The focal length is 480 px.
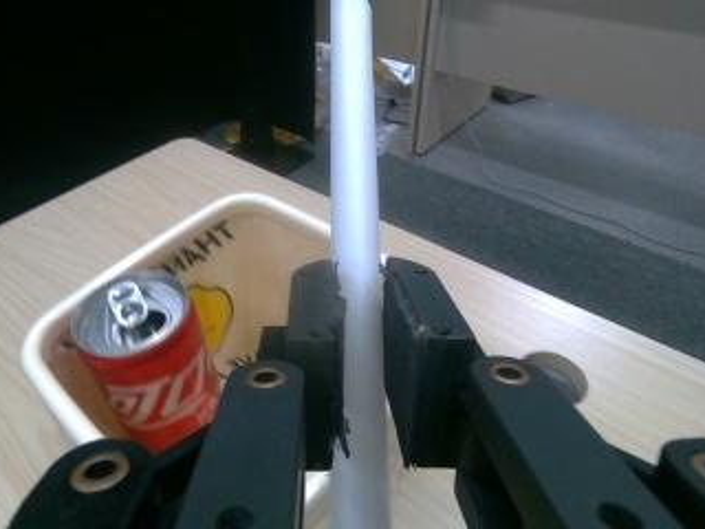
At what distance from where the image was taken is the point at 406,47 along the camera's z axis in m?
1.662

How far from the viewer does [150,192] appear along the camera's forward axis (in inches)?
21.37

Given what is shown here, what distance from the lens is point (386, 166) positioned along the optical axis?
1.754 m

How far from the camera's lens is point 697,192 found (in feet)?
5.427

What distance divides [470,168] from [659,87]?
0.604m

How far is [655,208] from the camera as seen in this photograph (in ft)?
5.227

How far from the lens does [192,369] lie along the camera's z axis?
0.734 ft

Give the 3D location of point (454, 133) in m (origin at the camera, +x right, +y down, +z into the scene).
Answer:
(0.401, -0.520, 1.934)

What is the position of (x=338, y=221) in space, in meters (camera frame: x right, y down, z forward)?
(-0.004, -0.010, 0.114)

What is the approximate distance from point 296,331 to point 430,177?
1679 mm

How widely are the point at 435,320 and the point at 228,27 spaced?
139.1 centimetres

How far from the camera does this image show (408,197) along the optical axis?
1.616 m

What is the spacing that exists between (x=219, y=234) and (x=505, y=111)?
6.621ft

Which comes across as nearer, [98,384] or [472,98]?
[98,384]

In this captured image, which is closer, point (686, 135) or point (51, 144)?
point (51, 144)

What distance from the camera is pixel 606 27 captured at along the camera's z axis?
1266 millimetres

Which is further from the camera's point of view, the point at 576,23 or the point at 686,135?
the point at 686,135

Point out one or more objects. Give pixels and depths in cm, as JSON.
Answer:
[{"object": "can", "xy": [148, 360], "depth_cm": 20.3}]
